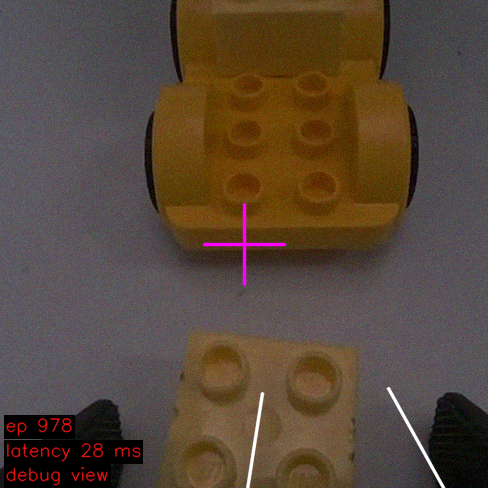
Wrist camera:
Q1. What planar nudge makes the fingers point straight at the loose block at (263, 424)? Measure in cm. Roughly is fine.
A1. left 0 cm, up 1 cm

